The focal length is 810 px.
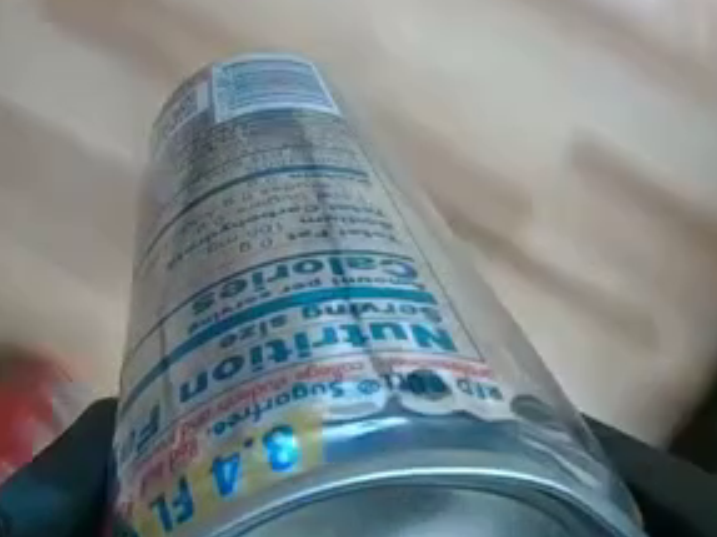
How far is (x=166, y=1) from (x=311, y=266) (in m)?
0.212

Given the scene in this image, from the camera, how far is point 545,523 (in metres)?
0.073

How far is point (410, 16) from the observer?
11.16 inches

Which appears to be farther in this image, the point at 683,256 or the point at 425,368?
the point at 683,256

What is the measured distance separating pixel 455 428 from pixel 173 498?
0.025m

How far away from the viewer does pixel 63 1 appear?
0.876ft

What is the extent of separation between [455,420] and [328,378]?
0.012 metres

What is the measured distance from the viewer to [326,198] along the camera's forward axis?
105mm

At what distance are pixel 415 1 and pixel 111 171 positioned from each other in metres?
0.120

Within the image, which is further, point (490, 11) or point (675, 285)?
point (675, 285)

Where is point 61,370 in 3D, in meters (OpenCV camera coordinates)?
(-0.106, 0.037, 0.281)

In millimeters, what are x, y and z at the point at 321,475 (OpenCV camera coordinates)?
(-3, 17, 66)

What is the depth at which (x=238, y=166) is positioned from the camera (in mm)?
116

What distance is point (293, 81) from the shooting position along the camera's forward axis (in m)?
0.156

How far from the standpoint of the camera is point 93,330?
287 millimetres

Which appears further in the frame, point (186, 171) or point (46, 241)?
point (46, 241)

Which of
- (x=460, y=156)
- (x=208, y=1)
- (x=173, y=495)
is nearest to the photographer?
(x=173, y=495)

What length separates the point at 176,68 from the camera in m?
0.275

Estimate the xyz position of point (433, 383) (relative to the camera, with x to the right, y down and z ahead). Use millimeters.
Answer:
(7, 10, 74)

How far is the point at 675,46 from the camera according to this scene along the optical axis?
0.299 metres

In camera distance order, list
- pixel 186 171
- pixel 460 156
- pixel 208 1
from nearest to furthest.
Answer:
pixel 186 171
pixel 208 1
pixel 460 156
